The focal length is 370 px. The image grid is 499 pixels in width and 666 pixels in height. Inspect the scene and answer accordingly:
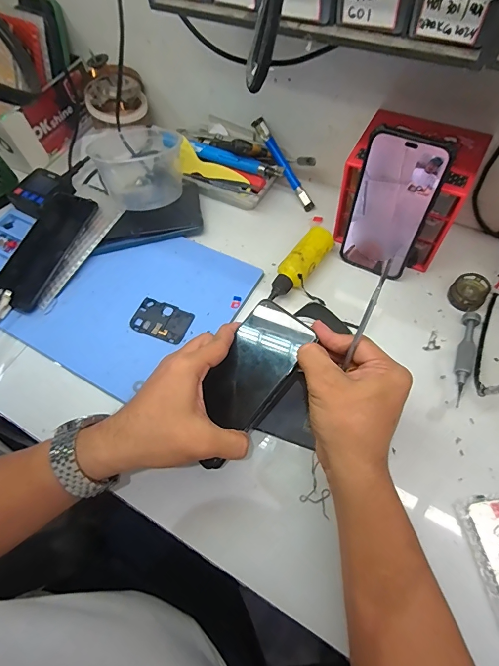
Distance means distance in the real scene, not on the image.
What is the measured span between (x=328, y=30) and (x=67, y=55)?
46.9 centimetres

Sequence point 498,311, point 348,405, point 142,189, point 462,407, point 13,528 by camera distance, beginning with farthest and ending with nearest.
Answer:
1. point 142,189
2. point 498,311
3. point 462,407
4. point 13,528
5. point 348,405

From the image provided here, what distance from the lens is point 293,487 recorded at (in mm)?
351

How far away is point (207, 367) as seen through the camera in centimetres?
32.5

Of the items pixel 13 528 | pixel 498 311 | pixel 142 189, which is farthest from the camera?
pixel 142 189

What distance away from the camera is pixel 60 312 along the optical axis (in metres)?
0.455

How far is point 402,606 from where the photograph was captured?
23.9 cm

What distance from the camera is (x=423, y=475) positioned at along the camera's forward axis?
1.146 feet

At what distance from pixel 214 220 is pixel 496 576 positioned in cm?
48.6

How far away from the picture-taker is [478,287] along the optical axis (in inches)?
16.69

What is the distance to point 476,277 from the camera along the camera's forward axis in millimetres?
429

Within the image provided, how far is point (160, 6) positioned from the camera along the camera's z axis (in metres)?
0.335

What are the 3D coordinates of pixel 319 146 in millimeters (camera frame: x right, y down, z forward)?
(96, -254, 507)

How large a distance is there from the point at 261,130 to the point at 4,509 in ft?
1.674

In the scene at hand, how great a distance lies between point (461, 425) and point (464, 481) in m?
0.053

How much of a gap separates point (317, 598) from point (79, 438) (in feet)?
0.761

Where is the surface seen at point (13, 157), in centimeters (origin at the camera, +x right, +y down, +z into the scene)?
(-36.6, -27.2, 57.6)

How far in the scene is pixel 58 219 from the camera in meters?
0.492

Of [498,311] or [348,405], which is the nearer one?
[348,405]

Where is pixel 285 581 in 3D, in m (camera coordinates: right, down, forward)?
(0.031, 0.210, 0.314)

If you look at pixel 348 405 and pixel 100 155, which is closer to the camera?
pixel 348 405

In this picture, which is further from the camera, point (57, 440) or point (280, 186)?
point (280, 186)

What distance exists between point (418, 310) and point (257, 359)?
0.212 metres
